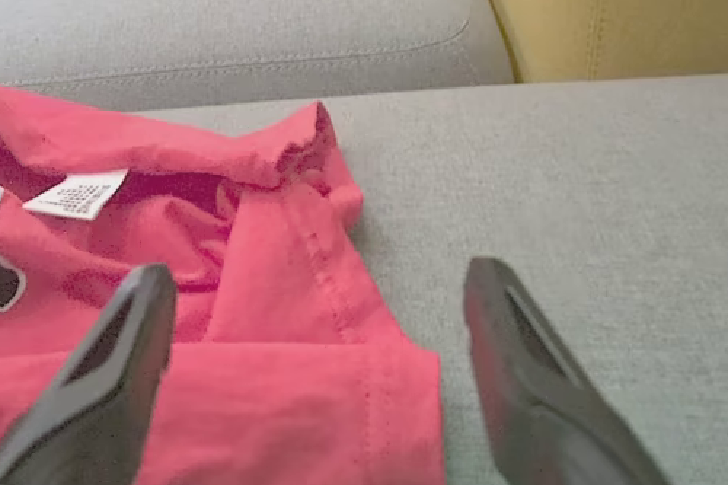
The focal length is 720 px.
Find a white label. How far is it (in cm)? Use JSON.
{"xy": [77, 195], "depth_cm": 24.7}
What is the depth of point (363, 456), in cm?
16.7
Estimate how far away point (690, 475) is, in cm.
17.2
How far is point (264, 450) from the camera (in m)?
0.174
